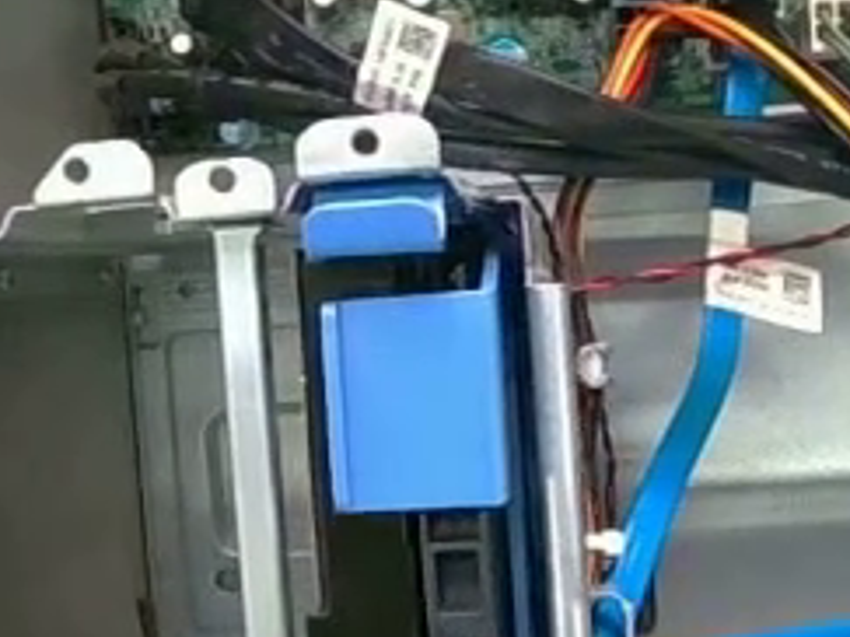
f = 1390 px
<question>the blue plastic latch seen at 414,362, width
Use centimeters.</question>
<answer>2.2</answer>
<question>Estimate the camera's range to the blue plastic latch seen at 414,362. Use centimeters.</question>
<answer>17.0</answer>
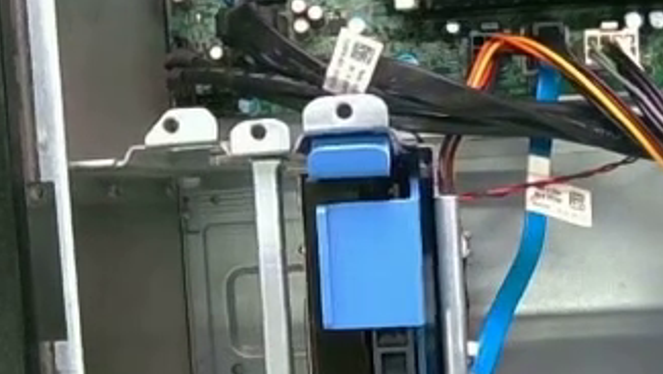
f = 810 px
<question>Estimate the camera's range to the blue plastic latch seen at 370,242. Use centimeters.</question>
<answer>16.8</answer>
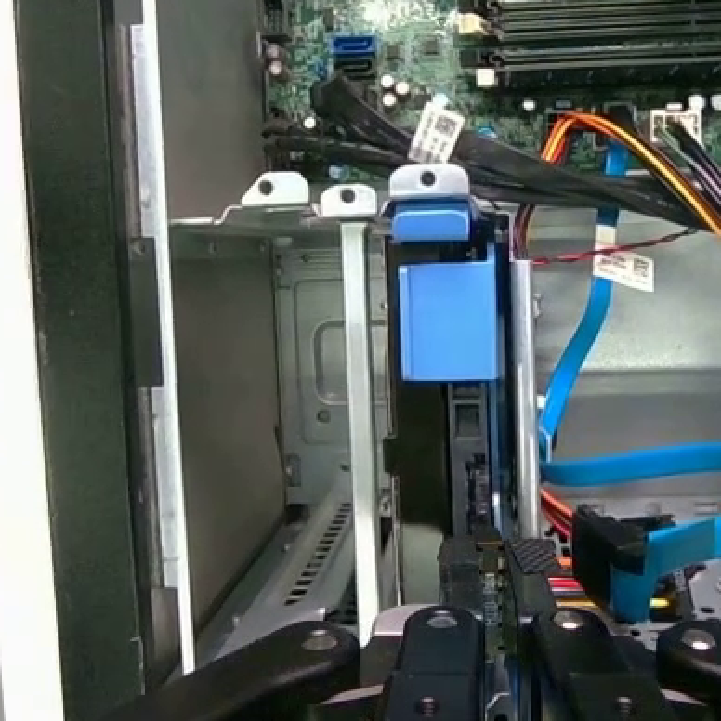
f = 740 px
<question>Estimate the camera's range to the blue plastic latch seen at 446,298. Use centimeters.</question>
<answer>16.4</answer>
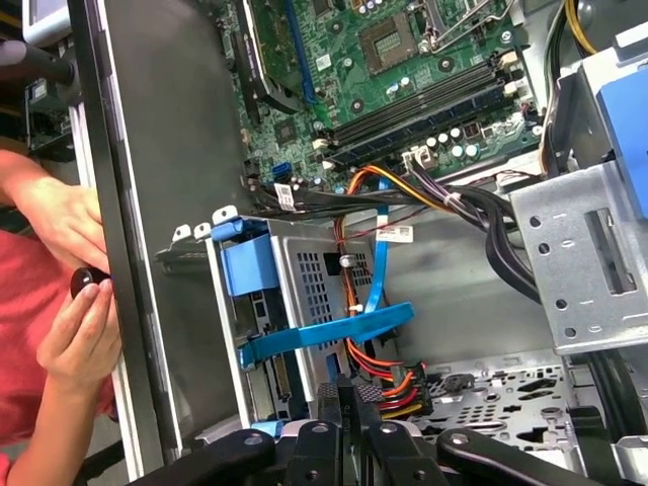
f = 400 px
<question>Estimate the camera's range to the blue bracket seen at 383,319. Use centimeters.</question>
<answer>17.1</answer>
